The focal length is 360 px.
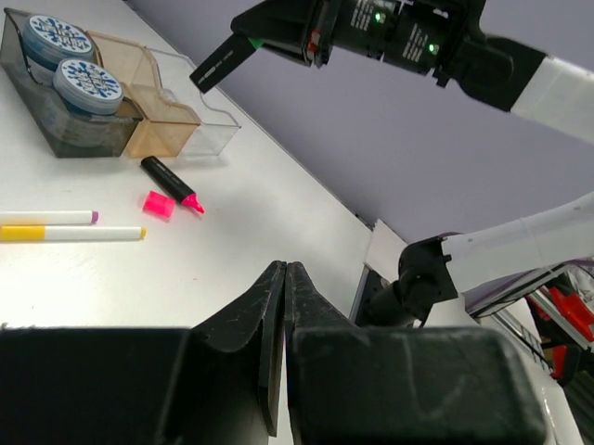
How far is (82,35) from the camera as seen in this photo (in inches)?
16.26

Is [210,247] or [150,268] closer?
[150,268]

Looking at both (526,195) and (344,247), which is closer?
(344,247)

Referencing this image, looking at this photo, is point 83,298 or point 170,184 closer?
point 83,298

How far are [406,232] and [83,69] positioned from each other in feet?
2.115

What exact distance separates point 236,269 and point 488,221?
54.4 centimetres

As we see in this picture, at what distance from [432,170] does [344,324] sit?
701 millimetres

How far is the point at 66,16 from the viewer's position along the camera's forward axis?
0.548 m

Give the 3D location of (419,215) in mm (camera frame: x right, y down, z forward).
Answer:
(254, -26, 767)

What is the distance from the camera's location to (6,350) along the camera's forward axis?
0.033 metres

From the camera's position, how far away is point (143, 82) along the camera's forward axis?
51.1 centimetres

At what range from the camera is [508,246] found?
43.2 centimetres

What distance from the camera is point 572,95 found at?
327 millimetres

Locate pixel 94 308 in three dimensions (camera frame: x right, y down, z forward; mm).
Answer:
(-175, 69, 307)

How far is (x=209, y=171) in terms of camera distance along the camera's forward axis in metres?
0.533

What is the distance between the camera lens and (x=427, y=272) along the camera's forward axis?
464 mm

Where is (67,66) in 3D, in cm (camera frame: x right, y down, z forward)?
(-23.6, -16.4, 36.4)

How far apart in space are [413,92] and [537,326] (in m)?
1.102

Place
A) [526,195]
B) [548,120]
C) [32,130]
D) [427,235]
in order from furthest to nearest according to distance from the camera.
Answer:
[427,235], [526,195], [32,130], [548,120]

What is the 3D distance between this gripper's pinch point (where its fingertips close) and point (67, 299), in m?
0.241

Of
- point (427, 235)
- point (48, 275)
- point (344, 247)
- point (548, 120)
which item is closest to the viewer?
point (48, 275)

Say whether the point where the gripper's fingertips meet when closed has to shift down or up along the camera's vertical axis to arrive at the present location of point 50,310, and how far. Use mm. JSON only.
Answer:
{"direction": "down", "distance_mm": 49}

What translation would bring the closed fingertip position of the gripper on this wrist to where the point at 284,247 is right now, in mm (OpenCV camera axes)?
(-16, 13, 380)

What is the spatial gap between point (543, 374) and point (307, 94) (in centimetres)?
84.2

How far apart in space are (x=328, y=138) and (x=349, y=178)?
0.096 meters

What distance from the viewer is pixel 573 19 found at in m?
0.552

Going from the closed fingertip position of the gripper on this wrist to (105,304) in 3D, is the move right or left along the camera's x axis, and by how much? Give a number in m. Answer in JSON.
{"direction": "left", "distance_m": 0.164}
